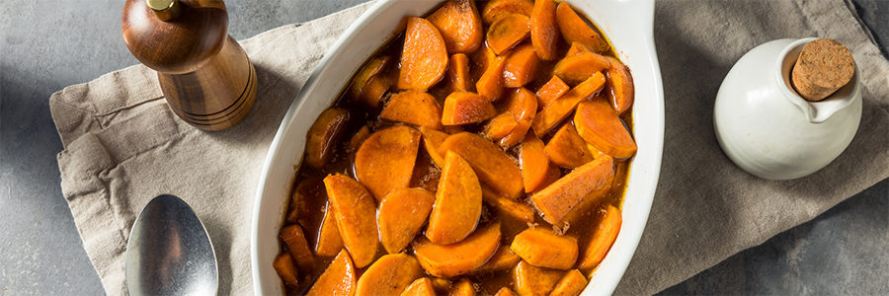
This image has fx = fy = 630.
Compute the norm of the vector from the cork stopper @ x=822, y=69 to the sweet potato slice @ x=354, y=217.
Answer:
Best guess: 26.5 cm.
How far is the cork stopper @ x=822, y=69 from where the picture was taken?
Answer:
The camera is 33.4 cm from the cork stopper @ x=822, y=69.
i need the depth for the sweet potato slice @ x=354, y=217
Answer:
35.1 cm.
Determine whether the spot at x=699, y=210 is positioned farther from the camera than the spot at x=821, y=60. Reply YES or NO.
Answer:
YES.
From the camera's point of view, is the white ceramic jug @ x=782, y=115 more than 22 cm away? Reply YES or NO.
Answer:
YES.
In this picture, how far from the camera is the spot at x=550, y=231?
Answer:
It's roughly 36.5 cm from the lens.
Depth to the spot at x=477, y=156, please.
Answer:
Around 36.1 cm.
